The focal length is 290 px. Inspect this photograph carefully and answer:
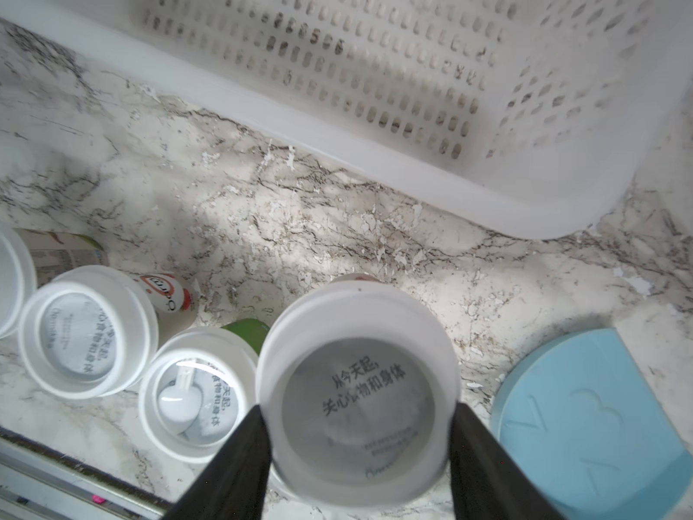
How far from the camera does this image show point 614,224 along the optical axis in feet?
0.69

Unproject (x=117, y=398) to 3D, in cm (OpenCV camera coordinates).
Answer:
(-19.7, 11.1, 25.5)

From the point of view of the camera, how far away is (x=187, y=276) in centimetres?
23.9

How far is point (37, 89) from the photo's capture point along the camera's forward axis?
0.767ft

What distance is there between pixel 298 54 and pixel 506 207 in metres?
0.19

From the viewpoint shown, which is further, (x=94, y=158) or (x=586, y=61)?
(x=94, y=158)

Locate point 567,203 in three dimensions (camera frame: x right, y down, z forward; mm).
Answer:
(89, -22, 116)

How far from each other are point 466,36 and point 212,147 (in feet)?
0.66

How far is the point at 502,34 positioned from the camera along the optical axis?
0.20m

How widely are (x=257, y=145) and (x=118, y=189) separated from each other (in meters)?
0.12

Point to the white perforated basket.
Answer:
(429, 162)

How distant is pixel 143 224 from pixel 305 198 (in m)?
0.13

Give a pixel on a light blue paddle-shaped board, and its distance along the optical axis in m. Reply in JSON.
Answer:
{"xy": [586, 418], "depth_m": 0.223}

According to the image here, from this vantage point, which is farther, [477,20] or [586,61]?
[477,20]

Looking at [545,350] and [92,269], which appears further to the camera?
[545,350]

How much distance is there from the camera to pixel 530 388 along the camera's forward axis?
0.733ft

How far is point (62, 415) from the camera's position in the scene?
0.852 ft

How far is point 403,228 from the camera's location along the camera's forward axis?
223 millimetres

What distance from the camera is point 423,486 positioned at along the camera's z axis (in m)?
0.09
